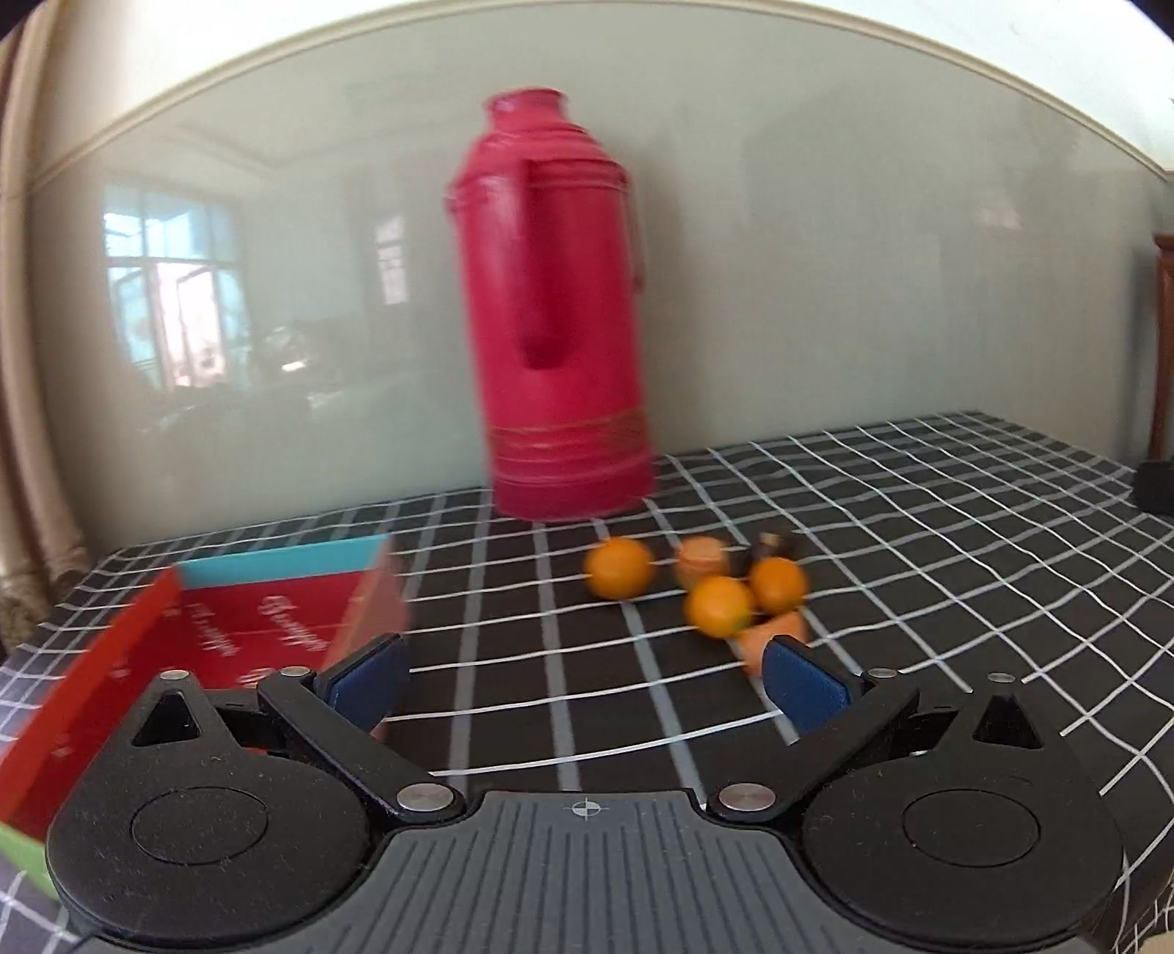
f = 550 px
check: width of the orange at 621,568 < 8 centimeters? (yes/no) Yes.
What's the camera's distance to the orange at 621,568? 30 centimeters.
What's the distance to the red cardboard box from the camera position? 30 centimeters.
